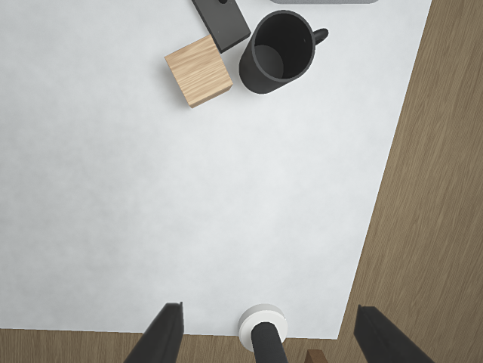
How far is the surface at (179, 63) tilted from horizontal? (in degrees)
About 0°.
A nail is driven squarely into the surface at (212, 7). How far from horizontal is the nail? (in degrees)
About 90°.
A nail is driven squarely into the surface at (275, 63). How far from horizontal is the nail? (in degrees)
About 90°.
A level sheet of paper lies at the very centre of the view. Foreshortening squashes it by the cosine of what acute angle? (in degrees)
About 15°.
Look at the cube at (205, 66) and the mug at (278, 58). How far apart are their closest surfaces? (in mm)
About 22 millimeters.
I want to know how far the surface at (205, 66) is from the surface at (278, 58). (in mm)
About 122 millimeters.
